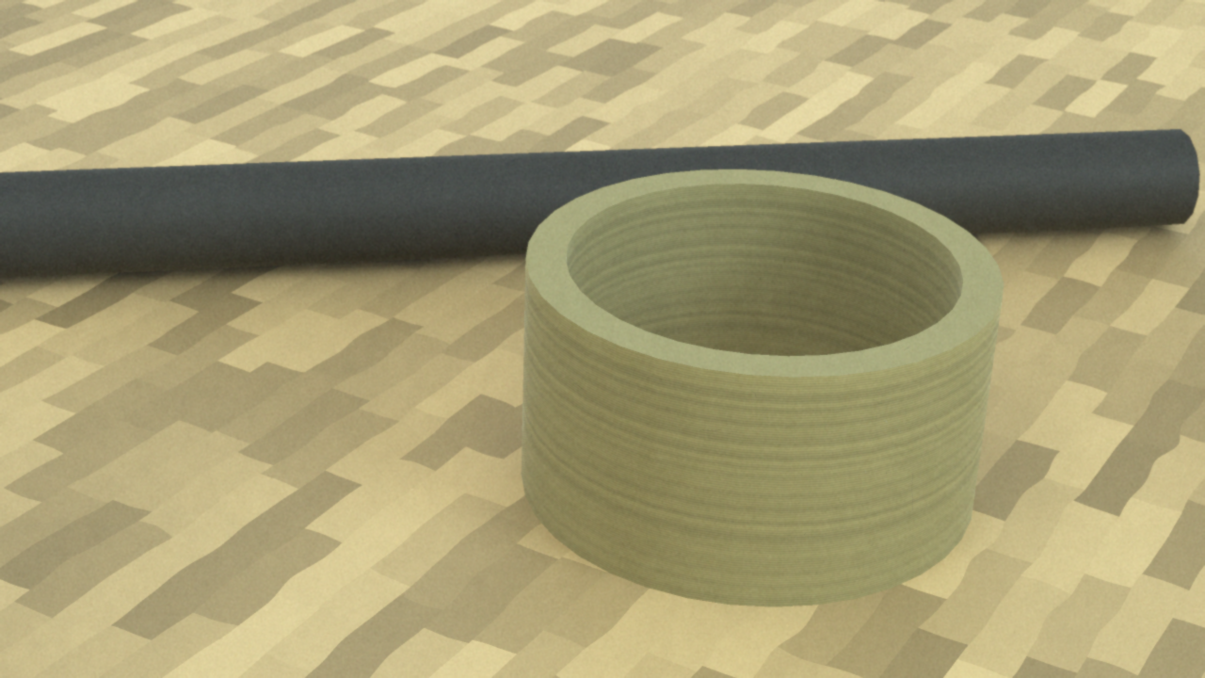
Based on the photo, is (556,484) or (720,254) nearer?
(556,484)

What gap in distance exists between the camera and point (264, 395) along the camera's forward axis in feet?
1.44

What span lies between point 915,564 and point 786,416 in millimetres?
48

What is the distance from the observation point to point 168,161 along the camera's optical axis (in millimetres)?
550

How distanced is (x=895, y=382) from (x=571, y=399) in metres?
0.06

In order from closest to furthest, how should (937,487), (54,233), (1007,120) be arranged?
(937,487)
(54,233)
(1007,120)

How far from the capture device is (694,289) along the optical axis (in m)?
0.44

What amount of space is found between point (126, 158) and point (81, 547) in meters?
0.19

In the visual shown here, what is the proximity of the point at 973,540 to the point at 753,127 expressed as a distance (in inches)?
8.42

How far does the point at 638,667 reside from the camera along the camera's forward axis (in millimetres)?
359

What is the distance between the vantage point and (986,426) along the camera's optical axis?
1.441ft

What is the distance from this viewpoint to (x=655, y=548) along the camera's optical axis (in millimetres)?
376

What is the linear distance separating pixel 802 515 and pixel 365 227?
0.516ft

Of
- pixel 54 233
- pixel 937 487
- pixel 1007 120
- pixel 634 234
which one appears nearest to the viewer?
pixel 937 487

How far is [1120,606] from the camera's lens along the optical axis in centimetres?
38.1

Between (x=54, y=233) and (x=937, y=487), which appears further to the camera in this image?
(x=54, y=233)

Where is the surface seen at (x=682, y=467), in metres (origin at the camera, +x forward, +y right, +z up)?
(0.366, 0.014, -0.023)

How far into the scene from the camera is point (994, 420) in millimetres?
441

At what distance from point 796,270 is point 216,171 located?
14.1 centimetres

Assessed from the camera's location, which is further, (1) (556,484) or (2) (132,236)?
(2) (132,236)

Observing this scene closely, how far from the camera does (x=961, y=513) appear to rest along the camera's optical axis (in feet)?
1.29

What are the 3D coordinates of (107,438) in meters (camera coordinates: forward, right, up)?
(0.422, -0.101, -0.020)

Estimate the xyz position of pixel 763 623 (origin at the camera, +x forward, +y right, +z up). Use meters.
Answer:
(0.372, 0.029, -0.051)
